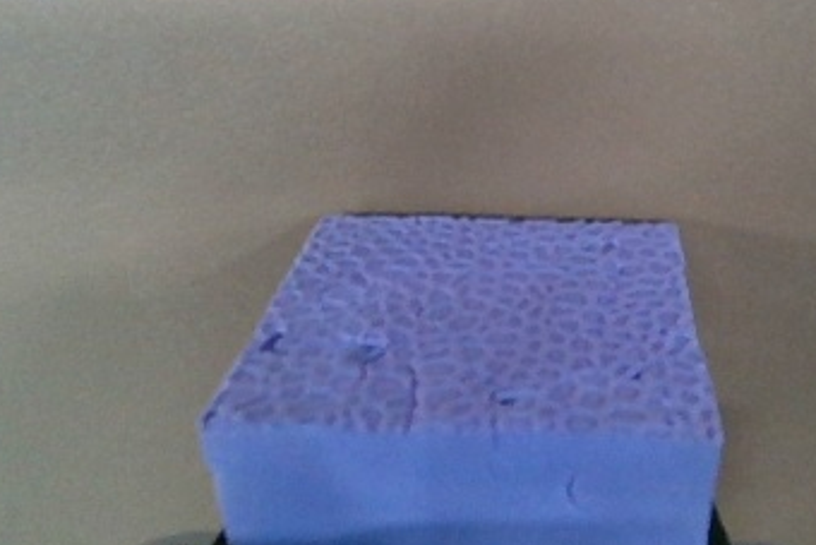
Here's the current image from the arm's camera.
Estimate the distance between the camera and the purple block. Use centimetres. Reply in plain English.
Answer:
The depth is 10.7 centimeters.
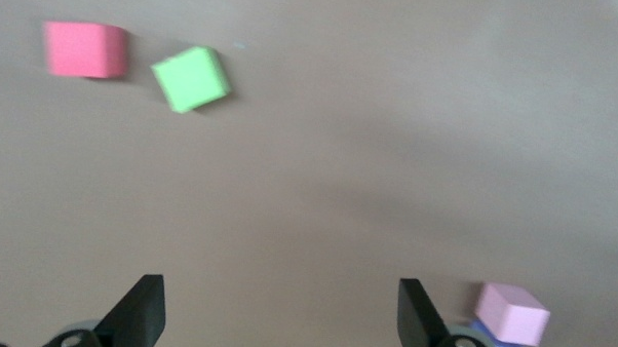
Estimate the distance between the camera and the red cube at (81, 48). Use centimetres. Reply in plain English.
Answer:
The depth is 45.7 centimeters.
